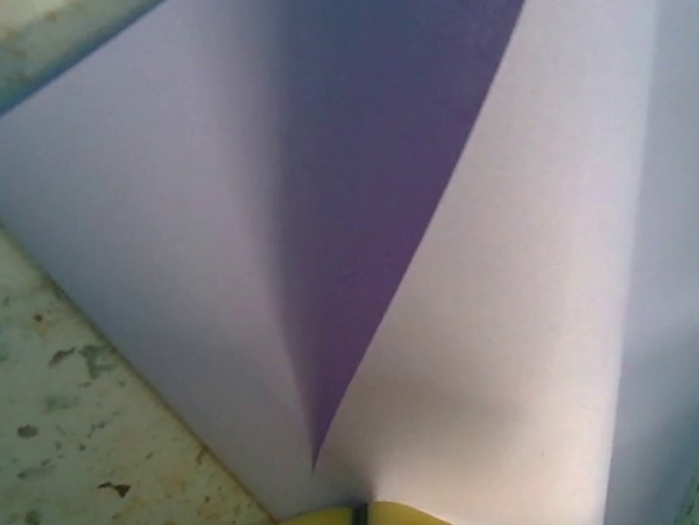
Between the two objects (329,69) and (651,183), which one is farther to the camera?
(651,183)

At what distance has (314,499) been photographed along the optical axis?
0.277ft

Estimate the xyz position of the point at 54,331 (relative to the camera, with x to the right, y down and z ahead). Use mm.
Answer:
(-28, 7, 62)

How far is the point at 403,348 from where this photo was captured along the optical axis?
0.289 ft

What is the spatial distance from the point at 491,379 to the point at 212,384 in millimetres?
47

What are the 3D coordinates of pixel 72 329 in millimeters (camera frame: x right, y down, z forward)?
(-27, 7, 63)

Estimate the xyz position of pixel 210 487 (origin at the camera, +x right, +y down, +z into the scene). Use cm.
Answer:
(-1.6, 2.7, 7.6)

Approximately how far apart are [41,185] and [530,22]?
0.064 m

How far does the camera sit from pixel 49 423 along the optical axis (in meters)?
0.063

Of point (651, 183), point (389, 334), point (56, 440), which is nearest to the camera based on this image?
point (56, 440)

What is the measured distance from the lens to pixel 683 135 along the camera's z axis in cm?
11.6

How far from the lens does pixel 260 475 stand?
0.079 m

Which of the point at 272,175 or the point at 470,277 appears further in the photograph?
the point at 470,277

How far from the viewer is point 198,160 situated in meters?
0.066

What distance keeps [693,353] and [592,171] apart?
0.060 metres

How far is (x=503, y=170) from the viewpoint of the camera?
9.1cm

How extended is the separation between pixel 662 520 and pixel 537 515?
0.185ft

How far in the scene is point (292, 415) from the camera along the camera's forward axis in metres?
0.080

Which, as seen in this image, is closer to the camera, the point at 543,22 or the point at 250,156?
the point at 250,156

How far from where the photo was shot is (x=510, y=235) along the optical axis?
0.312ft

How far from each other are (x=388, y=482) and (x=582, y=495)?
54mm

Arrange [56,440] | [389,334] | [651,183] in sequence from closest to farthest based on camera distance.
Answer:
[56,440] → [389,334] → [651,183]
